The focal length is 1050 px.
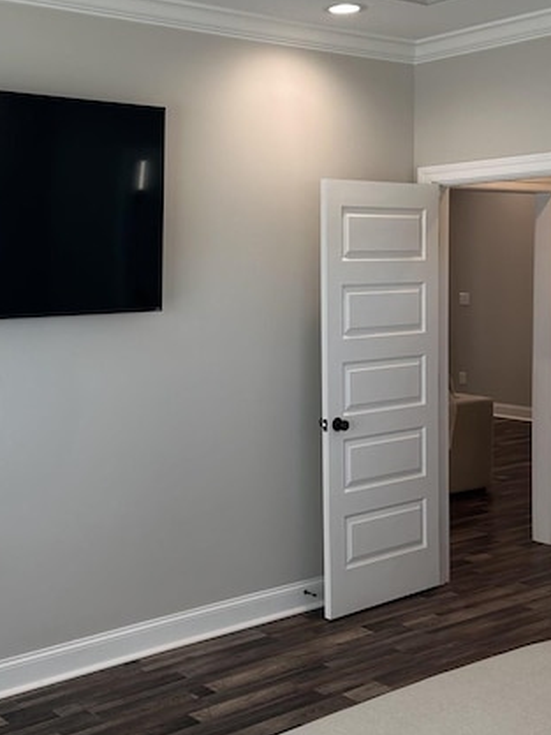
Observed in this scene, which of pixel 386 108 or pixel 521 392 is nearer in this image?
pixel 386 108

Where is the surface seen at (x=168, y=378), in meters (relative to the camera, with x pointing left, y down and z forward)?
(0.45, 0.04, 4.35)

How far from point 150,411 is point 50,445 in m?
0.47

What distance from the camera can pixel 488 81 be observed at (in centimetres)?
484

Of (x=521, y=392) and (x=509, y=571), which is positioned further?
(x=521, y=392)

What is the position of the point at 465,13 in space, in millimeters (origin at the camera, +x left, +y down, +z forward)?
(-797, -1489, 4408)

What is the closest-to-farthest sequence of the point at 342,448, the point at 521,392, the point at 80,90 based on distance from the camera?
the point at 80,90 < the point at 342,448 < the point at 521,392

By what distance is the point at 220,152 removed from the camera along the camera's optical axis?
14.7 ft

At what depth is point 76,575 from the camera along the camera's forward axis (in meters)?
4.14

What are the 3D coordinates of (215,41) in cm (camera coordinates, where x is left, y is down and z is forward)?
(26, -139, 441)

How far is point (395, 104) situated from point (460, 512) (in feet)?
9.45

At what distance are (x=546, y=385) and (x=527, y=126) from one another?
6.33 feet

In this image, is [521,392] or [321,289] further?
[521,392]

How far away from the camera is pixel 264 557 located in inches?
188

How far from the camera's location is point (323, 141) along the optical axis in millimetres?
4840

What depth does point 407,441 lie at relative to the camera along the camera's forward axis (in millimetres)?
5058

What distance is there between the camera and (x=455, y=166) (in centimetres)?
503

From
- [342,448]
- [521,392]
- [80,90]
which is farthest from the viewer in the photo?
[521,392]

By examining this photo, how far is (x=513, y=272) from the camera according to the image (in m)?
9.93

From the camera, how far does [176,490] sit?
4.42 m

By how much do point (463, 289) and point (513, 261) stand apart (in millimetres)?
556

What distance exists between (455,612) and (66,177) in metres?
2.68

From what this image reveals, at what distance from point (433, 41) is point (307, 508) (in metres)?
2.28
